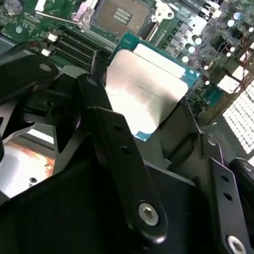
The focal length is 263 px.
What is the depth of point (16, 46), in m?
0.291
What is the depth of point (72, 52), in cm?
32.2
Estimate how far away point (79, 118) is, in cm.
10.2
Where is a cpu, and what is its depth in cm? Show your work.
Location: (148, 87)
Edges: (107, 68), (172, 108)
Span in the image = √((172 - 107)² + (108 - 68)²) = 76 px
Real span ≈ 4.3 cm
Depth = focal length × real span / span in the image = 263 × 4.3 / 76 = 14.9 cm
